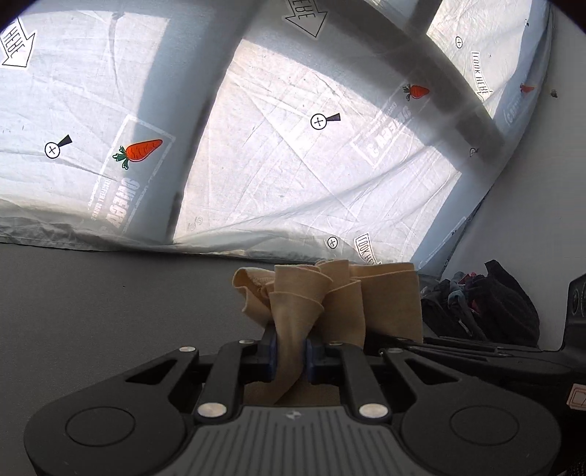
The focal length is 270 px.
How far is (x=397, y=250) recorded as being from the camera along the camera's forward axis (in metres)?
0.712

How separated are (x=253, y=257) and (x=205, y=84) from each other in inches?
12.42

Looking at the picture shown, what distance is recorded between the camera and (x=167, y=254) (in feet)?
1.380

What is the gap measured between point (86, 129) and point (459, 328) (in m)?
0.802

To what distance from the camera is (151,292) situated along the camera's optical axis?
0.345m

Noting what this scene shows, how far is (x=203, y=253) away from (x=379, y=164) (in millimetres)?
366

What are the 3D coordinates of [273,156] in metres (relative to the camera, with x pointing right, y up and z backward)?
(-0.030, 0.173, -0.399)

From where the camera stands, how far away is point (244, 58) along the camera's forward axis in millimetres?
276

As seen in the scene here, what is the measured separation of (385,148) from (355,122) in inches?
3.77

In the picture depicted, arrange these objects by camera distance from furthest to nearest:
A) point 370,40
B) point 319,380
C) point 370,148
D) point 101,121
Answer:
1. point 370,148
2. point 370,40
3. point 101,121
4. point 319,380

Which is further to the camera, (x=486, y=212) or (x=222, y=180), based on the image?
(x=486, y=212)

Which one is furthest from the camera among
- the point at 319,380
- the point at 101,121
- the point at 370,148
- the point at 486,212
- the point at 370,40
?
the point at 486,212

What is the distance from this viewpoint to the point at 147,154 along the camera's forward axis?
1.044 ft

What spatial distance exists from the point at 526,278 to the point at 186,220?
2.969ft

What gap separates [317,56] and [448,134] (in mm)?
365

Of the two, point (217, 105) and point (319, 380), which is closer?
point (319, 380)

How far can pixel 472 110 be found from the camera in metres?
0.465

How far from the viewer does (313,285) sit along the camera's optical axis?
0.463ft

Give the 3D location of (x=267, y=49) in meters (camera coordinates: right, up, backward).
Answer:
(-0.034, 0.290, -0.277)

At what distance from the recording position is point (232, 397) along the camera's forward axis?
6.5cm

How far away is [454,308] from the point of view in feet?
1.871

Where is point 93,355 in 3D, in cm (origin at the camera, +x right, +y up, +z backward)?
(-21.8, -9.6, -23.1)

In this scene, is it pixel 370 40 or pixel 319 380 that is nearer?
pixel 319 380
